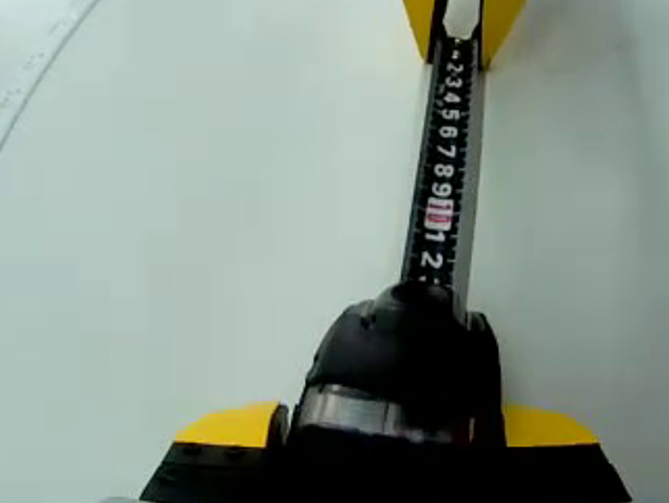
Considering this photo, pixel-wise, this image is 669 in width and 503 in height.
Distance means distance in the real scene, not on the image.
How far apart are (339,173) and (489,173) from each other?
70 millimetres

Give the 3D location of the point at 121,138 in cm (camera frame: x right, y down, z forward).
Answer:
(-13.7, -6.7, 24.9)

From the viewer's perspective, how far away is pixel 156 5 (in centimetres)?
30.7

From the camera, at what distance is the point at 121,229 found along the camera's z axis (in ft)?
0.729

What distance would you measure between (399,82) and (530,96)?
71 mm

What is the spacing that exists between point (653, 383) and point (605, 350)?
0.091 feet

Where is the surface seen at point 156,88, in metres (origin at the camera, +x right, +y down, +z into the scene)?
(-0.121, -0.103, 0.260)

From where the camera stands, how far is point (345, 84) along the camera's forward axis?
22.7 centimetres

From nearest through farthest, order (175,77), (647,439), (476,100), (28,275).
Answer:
1. (647,439)
2. (476,100)
3. (28,275)
4. (175,77)

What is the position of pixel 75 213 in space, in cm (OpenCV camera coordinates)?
(-15.9, -1.9, 23.5)

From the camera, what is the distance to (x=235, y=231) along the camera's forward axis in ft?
0.678

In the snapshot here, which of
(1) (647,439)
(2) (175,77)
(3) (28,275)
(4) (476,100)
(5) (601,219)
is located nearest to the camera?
(1) (647,439)

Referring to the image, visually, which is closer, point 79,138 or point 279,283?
point 279,283

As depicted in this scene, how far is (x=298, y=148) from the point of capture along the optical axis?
0.217 m

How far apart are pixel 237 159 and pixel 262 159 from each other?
1.4 cm

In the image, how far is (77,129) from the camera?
265mm

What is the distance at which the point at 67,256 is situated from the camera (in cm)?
22.5

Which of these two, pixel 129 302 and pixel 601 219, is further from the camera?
pixel 129 302

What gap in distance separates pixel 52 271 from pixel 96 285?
0.041m

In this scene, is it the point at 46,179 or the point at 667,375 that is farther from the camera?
the point at 46,179

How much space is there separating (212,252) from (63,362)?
0.109m

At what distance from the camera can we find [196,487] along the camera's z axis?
3.00 inches

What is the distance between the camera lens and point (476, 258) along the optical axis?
7.01 inches
